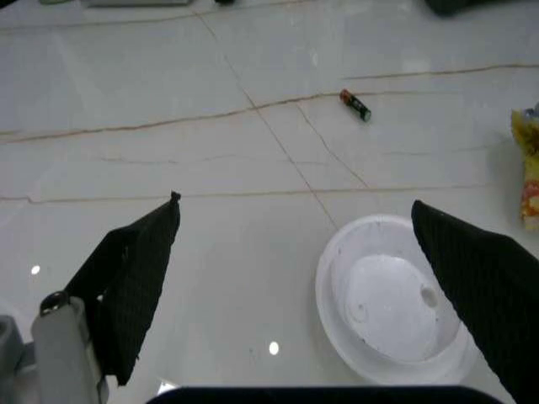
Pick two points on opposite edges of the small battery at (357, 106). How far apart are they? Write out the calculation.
Real size ≈ 4.6 cm
Endpoints: (340, 91), (370, 118)
Size in the image = √((370 - 340)² + (118 - 91)²) = 40 px
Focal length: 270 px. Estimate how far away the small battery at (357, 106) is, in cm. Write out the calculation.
Distance = focal length · real size / size in the image = 270 · 4.6 / 40 = 31.1 cm
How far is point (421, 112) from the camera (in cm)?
29.0
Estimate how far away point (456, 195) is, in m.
0.23
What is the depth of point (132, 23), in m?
0.56
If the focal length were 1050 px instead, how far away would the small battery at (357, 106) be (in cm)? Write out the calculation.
Distance = focal length · real size / size in the image = 1050 · 4.6 / 40 = 120.8 cm
